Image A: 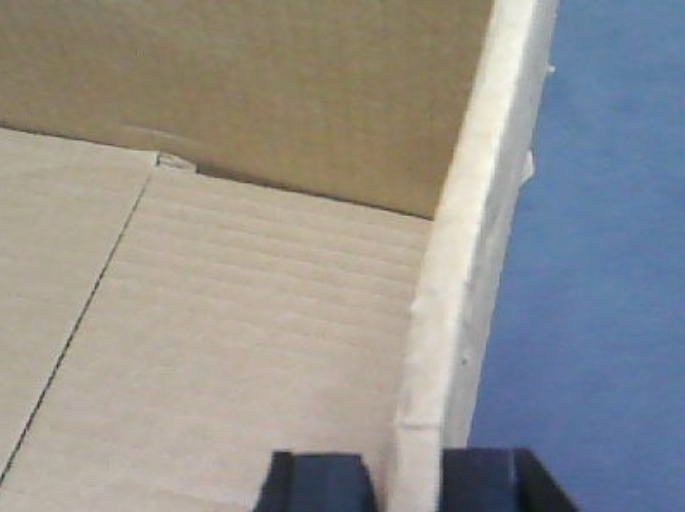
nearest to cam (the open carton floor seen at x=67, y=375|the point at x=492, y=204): point at x=492, y=204
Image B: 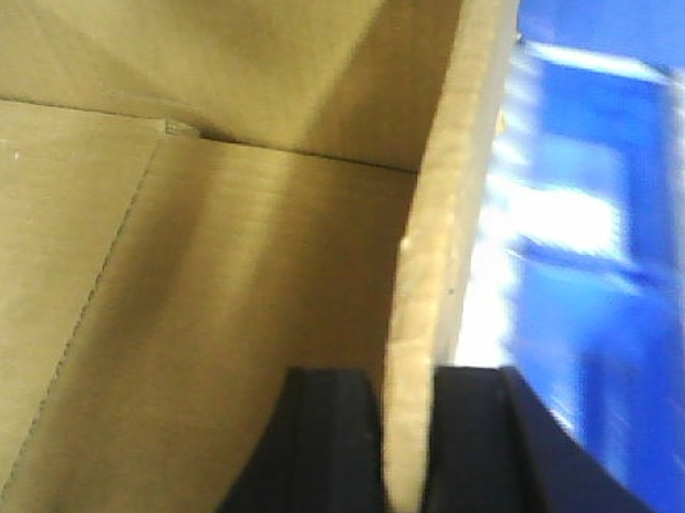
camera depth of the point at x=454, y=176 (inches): 4.7
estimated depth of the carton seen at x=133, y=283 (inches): 12.7
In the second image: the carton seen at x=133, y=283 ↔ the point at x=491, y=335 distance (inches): 6.1
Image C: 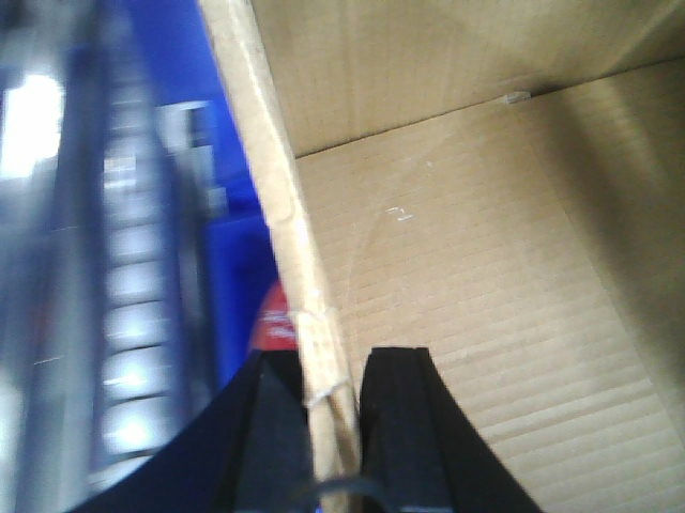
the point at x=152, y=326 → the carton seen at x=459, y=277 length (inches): 8.6
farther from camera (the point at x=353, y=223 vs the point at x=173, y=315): point at x=173, y=315
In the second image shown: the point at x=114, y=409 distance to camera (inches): 11.6
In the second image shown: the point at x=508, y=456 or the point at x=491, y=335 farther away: point at x=491, y=335
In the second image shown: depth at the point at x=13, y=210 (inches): 13.2
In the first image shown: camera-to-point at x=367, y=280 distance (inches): 12.9
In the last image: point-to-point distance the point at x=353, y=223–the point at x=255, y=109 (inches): 8.2
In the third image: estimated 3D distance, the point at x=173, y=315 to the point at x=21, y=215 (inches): 5.3
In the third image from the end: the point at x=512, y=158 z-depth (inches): 4.9
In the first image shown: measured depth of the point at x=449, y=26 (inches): 10.0
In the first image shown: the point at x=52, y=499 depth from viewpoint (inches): 11.5
